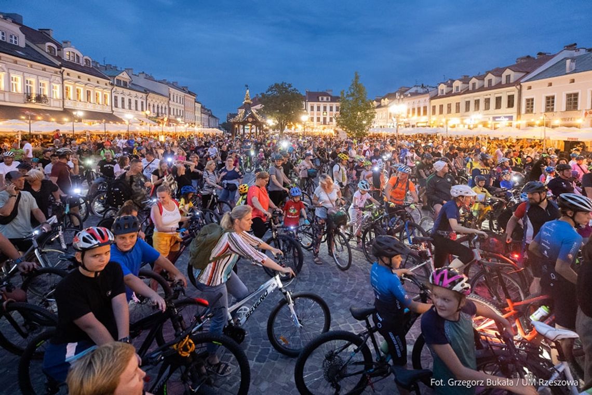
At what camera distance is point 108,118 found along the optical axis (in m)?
33.6

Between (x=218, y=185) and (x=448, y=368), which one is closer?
(x=448, y=368)

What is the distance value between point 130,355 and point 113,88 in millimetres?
52708

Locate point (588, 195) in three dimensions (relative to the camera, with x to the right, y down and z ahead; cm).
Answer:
(585, -5, 732)

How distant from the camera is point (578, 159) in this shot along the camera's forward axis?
10703 mm

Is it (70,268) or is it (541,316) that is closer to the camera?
(541,316)

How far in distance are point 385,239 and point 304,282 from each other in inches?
127

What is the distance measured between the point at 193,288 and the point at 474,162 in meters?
9.47

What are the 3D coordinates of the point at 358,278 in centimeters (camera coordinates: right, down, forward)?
(116, 150, 680)

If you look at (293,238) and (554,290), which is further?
(293,238)

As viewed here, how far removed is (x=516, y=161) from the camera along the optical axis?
16.8 metres

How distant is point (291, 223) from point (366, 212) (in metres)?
2.03

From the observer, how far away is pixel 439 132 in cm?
2988

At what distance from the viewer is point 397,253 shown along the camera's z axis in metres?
3.38

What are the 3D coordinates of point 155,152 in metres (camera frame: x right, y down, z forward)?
(-6.43, -2.06, 16.75)

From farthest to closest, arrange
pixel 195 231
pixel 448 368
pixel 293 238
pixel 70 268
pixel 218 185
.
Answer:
pixel 218 185, pixel 195 231, pixel 293 238, pixel 70 268, pixel 448 368

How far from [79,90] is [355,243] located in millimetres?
41123

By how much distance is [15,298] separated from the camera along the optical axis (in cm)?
409

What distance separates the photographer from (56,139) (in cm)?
2009

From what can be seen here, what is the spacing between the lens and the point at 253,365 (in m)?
4.13

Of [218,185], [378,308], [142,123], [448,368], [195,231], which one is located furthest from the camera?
[142,123]

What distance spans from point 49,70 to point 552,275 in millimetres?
41528

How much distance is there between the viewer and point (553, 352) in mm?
3115
